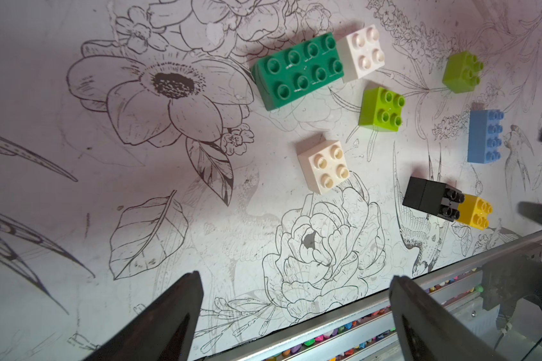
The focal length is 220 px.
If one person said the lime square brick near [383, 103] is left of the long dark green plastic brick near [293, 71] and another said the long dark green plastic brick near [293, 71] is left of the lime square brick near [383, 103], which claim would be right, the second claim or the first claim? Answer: the second claim
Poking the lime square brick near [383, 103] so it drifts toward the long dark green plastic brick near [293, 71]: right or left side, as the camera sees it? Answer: right
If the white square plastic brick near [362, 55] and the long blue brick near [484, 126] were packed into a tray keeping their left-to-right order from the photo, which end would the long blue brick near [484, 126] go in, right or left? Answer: right
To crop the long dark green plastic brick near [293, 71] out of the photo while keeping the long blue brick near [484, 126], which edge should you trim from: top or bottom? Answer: top
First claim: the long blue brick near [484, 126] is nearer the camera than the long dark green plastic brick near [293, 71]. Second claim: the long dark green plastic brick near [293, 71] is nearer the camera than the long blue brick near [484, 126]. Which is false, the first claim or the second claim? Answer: the first claim
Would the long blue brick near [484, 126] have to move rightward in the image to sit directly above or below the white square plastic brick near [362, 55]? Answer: no
